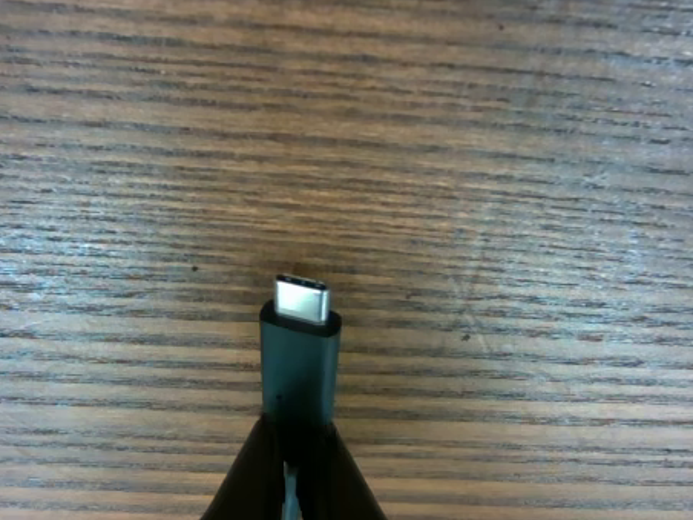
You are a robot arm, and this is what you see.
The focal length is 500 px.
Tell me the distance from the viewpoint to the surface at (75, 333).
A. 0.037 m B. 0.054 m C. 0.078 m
C.
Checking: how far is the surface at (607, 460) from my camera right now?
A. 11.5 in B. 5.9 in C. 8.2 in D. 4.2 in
D.
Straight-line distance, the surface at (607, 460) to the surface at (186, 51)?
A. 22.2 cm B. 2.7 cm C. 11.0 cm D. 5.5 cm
C.
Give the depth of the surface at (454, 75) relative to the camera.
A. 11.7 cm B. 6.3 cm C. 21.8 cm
B.
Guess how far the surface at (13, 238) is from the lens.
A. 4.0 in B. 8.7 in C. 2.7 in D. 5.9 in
C.
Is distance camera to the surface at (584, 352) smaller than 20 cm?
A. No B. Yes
B.
